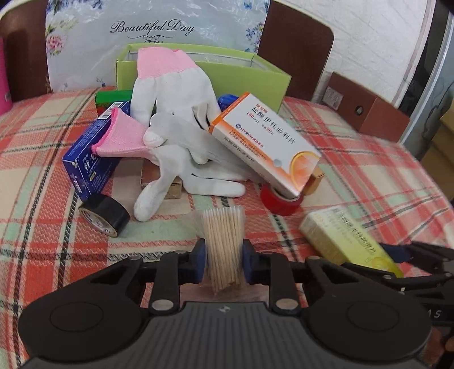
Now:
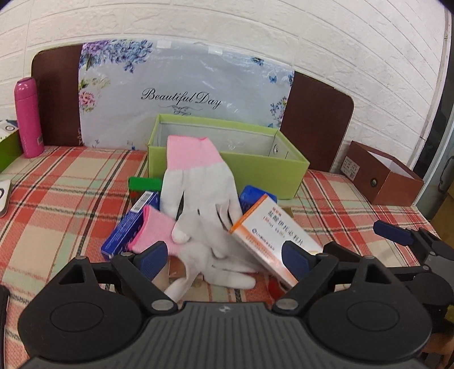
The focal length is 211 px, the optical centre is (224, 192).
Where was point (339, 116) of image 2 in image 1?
[319, 45]
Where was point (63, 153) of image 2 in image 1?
[31, 101]
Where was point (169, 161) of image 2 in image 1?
[140, 70]
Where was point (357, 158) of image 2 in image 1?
[339, 87]
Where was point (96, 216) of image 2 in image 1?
[62, 144]
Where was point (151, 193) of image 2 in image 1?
[120, 102]
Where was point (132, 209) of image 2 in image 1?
[99, 117]
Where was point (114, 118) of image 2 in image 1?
[82, 56]
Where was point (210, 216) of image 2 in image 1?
[187, 118]
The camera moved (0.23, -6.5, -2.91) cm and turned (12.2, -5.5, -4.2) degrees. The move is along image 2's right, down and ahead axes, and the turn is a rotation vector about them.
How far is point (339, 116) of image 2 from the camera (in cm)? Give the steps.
In image 1: (319, 45)
Lens distortion: too large to triangulate
Depth by eye ≈ 48.5 cm
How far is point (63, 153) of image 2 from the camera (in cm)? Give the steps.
In image 1: (31, 101)
Lens distortion: too large to triangulate
Depth by eye ≈ 38.1 cm
